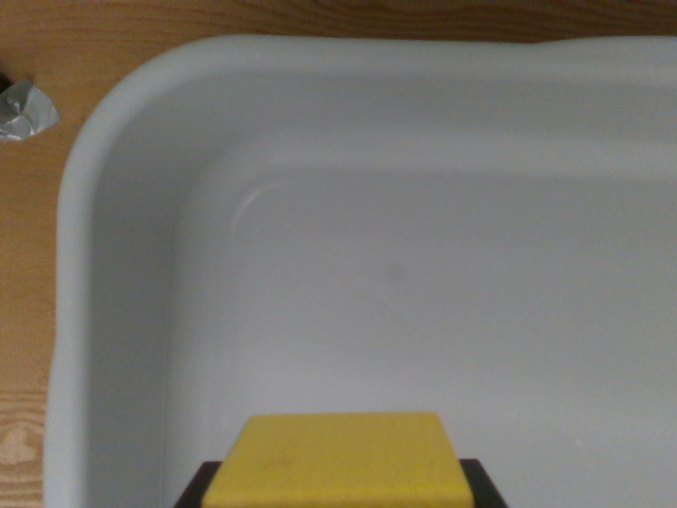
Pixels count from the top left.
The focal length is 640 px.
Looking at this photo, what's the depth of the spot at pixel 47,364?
45.2 cm.
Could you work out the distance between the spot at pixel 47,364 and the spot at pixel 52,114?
17.1 cm.
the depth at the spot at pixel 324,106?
36.6 cm.
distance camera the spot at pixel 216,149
40.9 cm.
